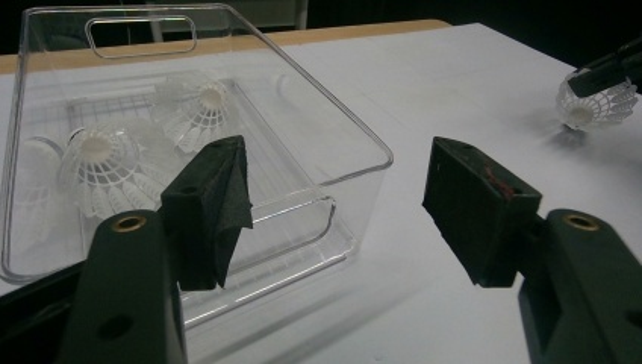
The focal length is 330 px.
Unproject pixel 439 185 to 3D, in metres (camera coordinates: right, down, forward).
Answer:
(0.037, 0.001, 0.102)

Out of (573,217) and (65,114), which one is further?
(65,114)

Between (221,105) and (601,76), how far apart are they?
1.176 ft

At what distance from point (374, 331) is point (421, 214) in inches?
3.97

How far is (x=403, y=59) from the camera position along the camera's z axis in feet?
1.54

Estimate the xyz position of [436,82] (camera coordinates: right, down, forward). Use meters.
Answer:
(0.149, -0.129, 0.425)

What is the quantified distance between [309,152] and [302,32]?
0.37 metres

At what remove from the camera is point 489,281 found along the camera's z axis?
8.3cm

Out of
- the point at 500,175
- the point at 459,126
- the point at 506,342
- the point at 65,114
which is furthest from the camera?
the point at 459,126

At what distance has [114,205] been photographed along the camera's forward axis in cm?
21.1

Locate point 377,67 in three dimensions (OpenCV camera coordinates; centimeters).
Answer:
(7.5, -15.3, 43.6)

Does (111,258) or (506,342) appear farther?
(506,342)

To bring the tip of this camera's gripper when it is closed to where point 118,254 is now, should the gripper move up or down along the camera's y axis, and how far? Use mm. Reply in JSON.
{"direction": "down", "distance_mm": 18}

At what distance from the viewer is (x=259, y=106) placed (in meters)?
0.31

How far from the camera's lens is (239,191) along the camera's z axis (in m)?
0.10

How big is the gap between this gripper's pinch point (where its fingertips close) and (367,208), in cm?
7.7

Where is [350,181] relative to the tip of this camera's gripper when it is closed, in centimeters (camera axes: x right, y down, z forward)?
(0.9, 0.4, 4.3)

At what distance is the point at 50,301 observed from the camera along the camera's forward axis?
2.49 inches

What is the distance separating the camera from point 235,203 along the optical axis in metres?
0.10

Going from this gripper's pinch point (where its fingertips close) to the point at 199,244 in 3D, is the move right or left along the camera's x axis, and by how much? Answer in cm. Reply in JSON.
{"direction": "left", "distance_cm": 3.3}

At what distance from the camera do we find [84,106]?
293 mm

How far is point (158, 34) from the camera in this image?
1.42 metres

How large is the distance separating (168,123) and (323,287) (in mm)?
184

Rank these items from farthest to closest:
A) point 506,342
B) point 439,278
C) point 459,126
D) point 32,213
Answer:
point 459,126 → point 439,278 → point 506,342 → point 32,213

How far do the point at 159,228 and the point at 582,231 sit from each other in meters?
0.09

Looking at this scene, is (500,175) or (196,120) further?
(196,120)

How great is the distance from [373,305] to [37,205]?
0.571ft
